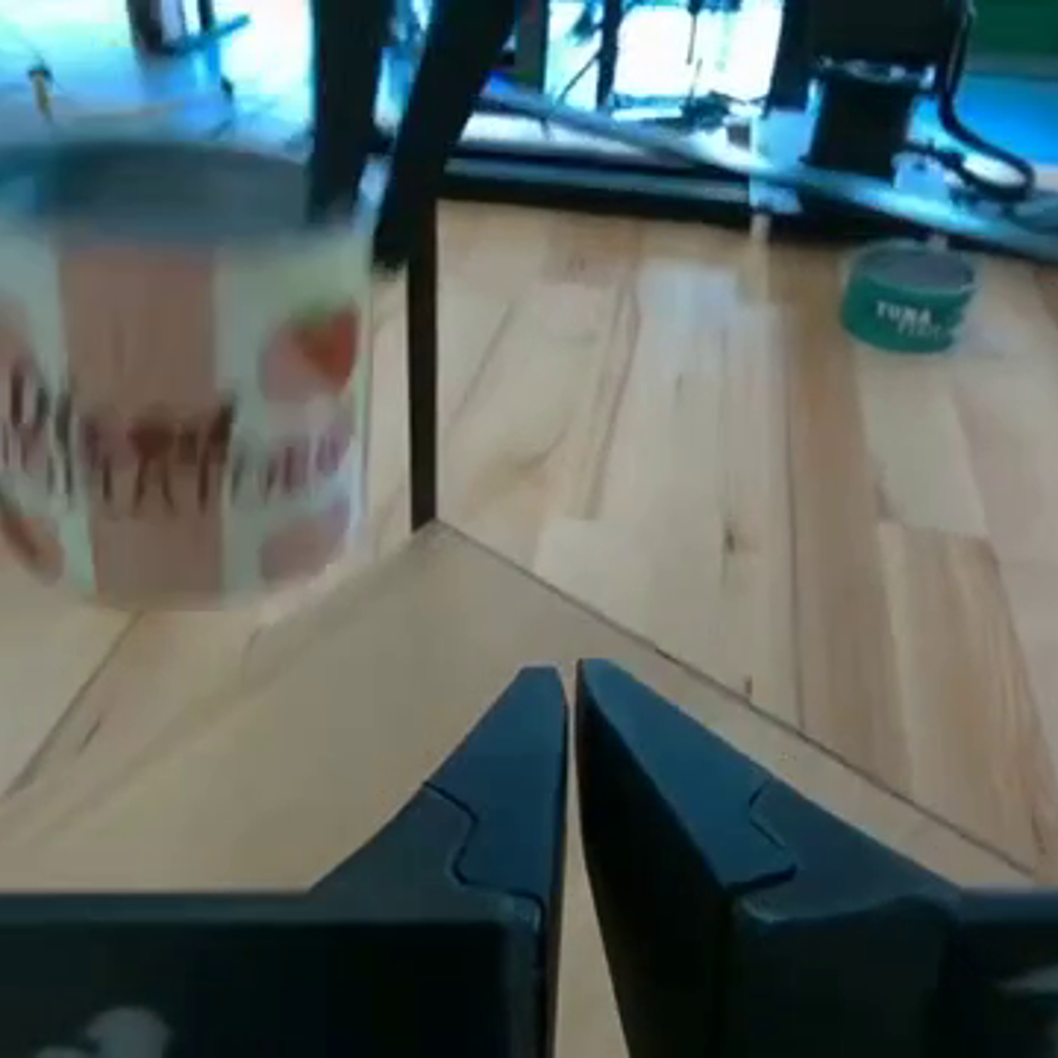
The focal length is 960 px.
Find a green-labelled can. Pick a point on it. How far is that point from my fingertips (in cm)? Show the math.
Where the fingertips would meet: pixel (565, 705), depth ≈ 11.0 cm
Green-labelled can: pixel (915, 280), depth ≈ 49.2 cm
Forward = object depth − fingertip depth = 49.2 − 11.0 = 38.2 cm
Right of the fingertips ≈ 21.8 cm
Down from the fingertips ≈ -15.3 cm
Distance = √(forward² + right² + down²) = √(38.2² + 21.8² + (-15.3)²) = 46.6 cm
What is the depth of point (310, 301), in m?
0.136
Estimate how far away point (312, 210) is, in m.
0.137
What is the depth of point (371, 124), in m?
0.139
